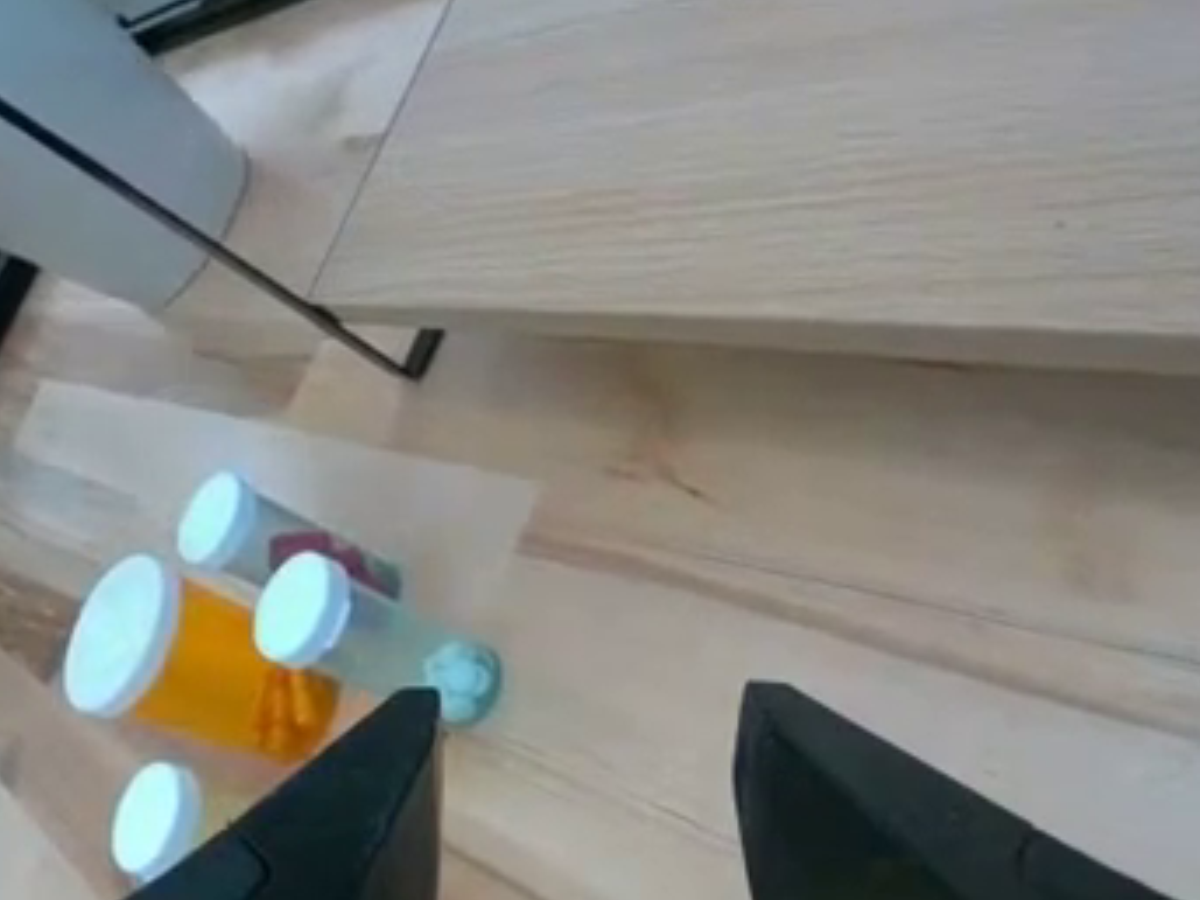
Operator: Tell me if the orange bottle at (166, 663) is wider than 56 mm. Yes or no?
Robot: no
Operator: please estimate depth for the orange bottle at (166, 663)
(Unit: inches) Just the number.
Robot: 11.5
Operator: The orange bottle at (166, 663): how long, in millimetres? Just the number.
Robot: 75
